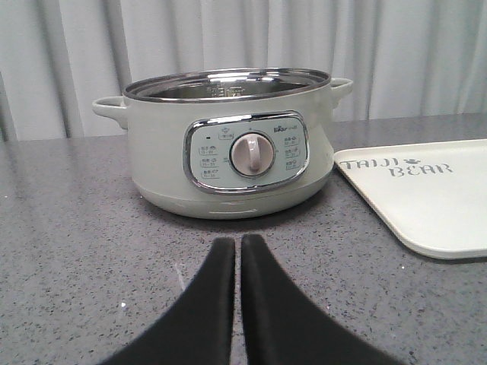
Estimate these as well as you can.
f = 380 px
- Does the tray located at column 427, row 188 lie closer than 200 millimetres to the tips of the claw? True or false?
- False.
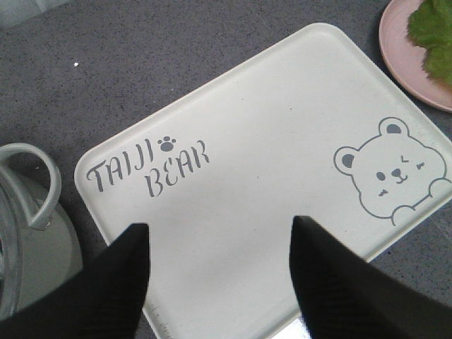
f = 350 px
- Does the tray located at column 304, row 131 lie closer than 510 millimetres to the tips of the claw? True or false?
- True.
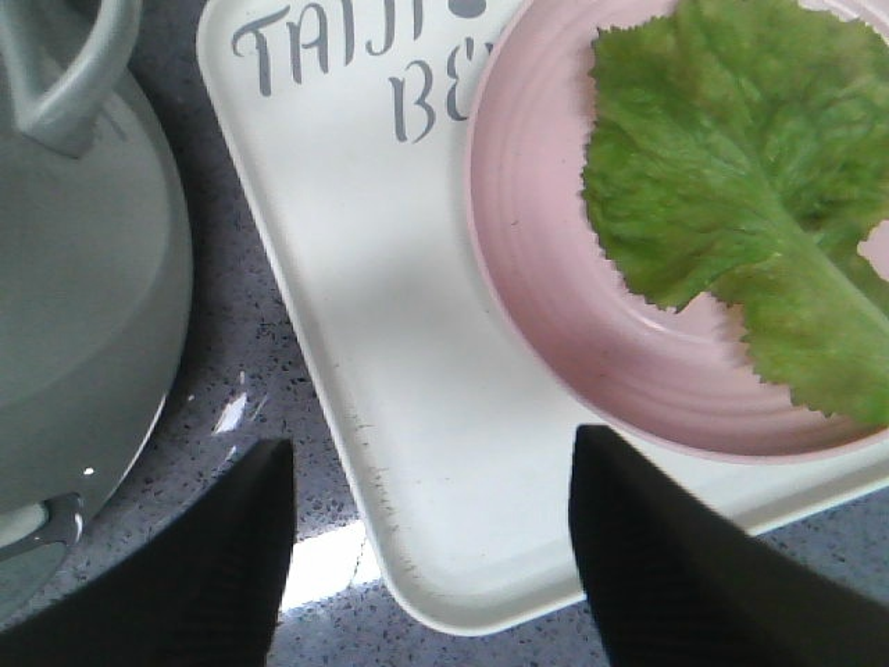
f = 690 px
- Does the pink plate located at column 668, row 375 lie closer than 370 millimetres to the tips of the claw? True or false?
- True.
